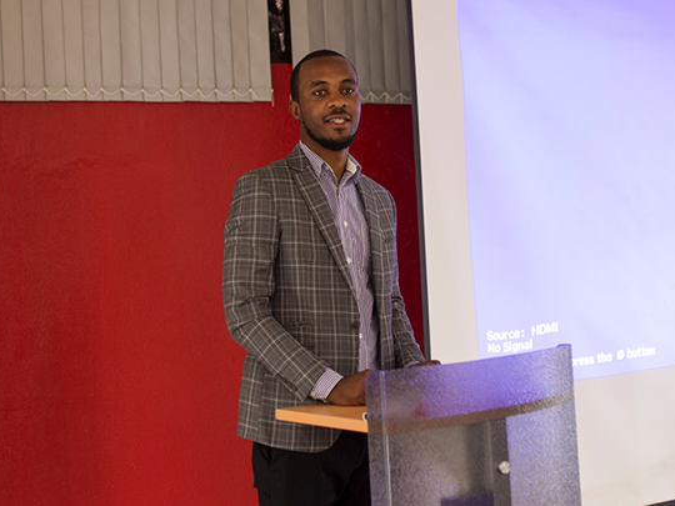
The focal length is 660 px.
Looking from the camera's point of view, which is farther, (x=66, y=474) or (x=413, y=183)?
(x=413, y=183)

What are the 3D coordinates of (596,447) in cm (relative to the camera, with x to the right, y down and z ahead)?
(102, 77, 264)

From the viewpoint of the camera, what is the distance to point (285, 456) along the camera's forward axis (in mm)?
1379

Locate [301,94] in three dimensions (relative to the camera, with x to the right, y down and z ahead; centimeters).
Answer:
(-8, -37, 156)

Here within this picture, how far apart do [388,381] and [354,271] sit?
0.61 metres

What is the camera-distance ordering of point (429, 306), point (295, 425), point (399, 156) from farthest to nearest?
point (399, 156) → point (429, 306) → point (295, 425)

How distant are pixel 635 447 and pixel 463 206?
48.1 inches

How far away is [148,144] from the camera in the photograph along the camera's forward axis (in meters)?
2.64

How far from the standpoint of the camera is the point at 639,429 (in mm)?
2705

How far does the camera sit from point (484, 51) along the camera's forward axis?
2.54 m

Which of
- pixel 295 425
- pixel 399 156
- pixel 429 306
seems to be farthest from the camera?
pixel 399 156

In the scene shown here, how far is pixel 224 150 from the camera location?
2.73m

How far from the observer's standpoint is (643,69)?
2.79 meters

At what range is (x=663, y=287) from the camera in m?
2.76

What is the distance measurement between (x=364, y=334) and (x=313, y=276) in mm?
180

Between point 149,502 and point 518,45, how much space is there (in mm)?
2283

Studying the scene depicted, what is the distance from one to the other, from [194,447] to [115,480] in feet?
1.03

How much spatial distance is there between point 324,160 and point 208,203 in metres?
1.25

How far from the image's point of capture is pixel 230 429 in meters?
2.67

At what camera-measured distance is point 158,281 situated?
2624 mm

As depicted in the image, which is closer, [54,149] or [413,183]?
[54,149]

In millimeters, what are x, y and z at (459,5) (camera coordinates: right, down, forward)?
(460, -935, 2519)

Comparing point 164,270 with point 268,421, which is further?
point 164,270
